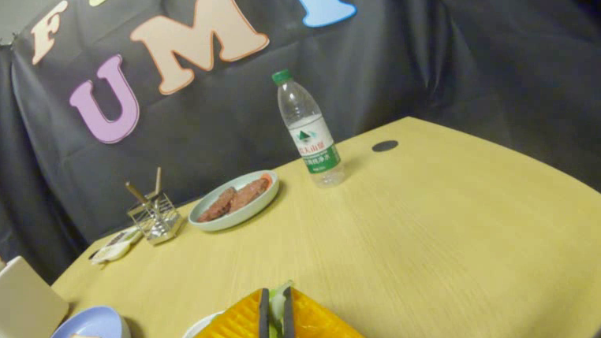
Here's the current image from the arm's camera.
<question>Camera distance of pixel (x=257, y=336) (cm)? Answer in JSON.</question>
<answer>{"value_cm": 8.5}</answer>
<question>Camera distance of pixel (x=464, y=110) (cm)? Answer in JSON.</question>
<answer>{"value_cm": 70.1}</answer>
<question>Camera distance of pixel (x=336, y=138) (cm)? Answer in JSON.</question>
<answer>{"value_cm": 75.5}</answer>
